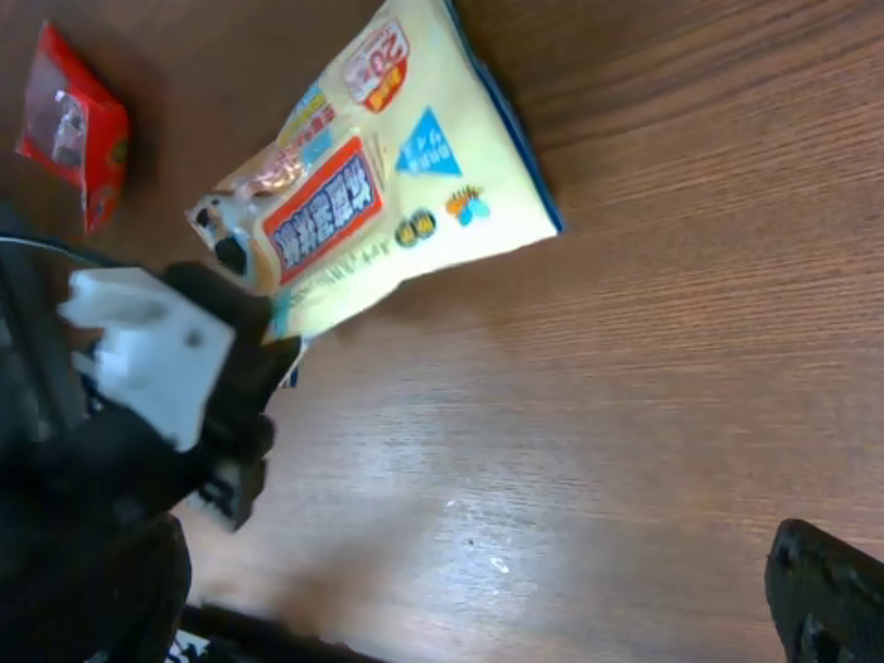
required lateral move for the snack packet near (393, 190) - left
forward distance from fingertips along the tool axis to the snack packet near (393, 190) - 20.8 cm
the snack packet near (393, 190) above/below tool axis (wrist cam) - up by 1.5 cm
